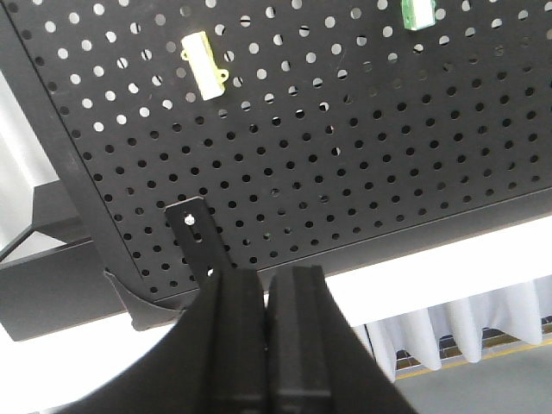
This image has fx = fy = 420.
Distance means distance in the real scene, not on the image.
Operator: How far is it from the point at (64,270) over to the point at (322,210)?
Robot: Around 21.6 cm.
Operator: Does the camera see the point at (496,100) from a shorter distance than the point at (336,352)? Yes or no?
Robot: No.
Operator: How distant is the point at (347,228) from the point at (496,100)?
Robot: Around 12.6 cm.
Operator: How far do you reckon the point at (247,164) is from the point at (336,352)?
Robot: Around 21.1 cm.
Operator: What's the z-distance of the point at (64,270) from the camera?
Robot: Around 34.8 cm.
